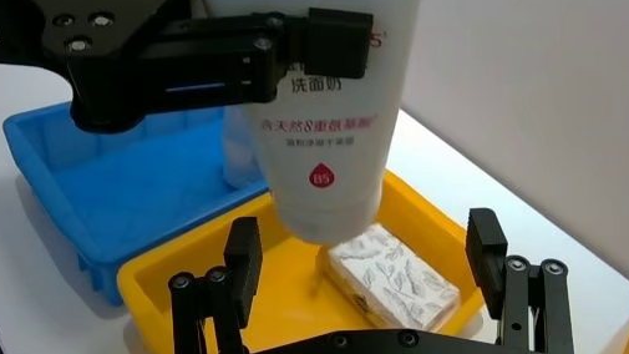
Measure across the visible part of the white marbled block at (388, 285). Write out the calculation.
Real size ≈ 6.7 cm
Opposite edges: (365, 313), (415, 253)
Size in the image = sqrt((415 - 365)^2 + (313 - 253)^2) = 78 px
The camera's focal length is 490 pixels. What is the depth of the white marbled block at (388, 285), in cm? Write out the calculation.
Distance from the camera = focal length * real size / size in the image = 490 * 6.7 / 78 = 42.1 cm
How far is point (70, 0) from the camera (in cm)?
11.9
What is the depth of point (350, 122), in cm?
16.5
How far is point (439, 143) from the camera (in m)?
0.615
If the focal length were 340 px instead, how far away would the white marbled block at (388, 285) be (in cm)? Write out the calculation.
Distance from the camera = focal length * real size / size in the image = 340 * 6.7 / 78 = 29.2 cm
